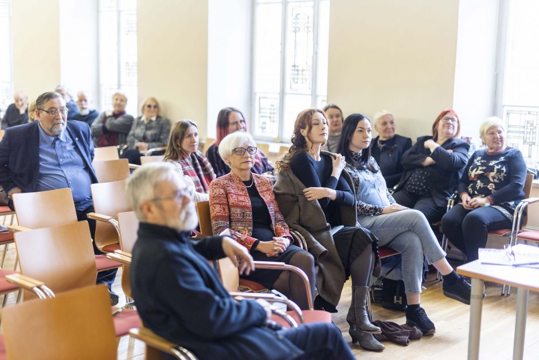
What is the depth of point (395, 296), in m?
4.219
